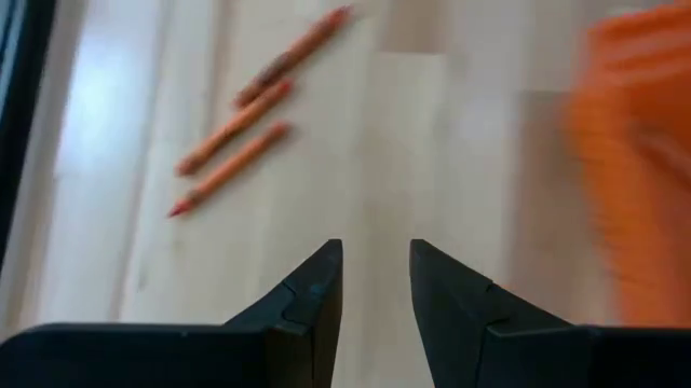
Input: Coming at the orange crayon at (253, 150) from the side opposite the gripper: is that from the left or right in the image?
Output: Left.
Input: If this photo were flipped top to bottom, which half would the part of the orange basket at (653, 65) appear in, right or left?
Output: Right.
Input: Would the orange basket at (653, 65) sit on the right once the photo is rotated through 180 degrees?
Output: No.
